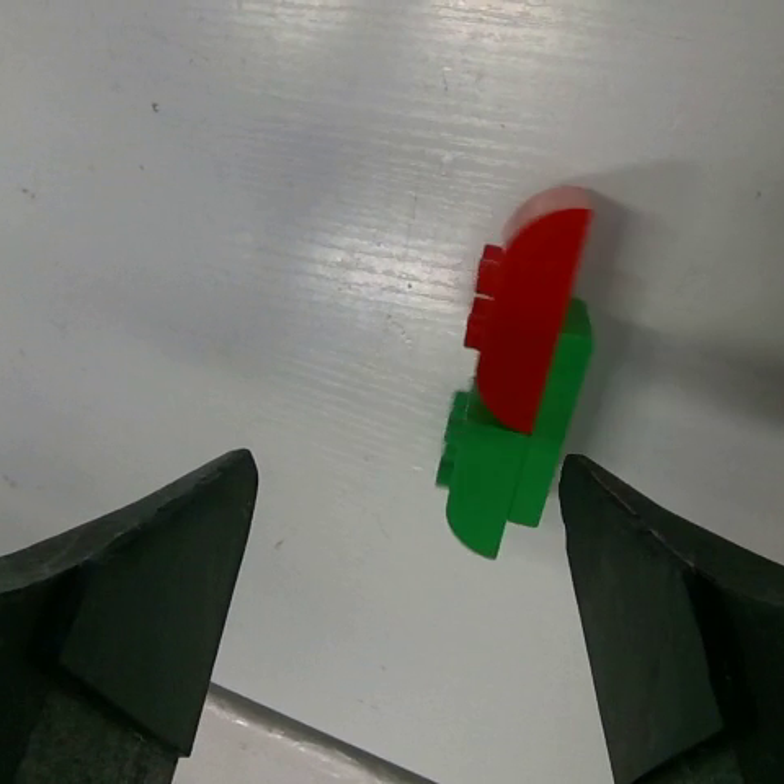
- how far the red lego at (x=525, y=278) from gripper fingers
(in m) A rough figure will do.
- Approximately 0.05 m.
